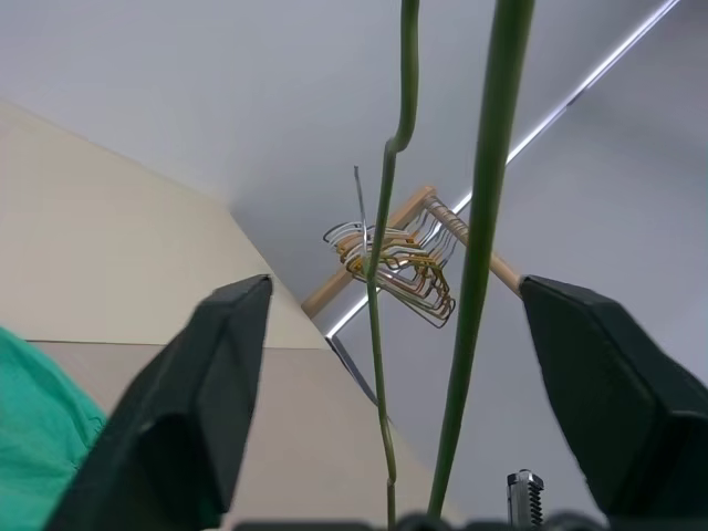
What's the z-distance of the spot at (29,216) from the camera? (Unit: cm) 40.1 cm.
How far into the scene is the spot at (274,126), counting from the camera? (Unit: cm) 79.9 cm.
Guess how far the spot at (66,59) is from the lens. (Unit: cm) 51.4 cm.
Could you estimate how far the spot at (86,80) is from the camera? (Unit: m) 0.544 m.
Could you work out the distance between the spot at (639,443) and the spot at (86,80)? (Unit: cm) 66.7 cm.
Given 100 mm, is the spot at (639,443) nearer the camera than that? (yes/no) Yes.
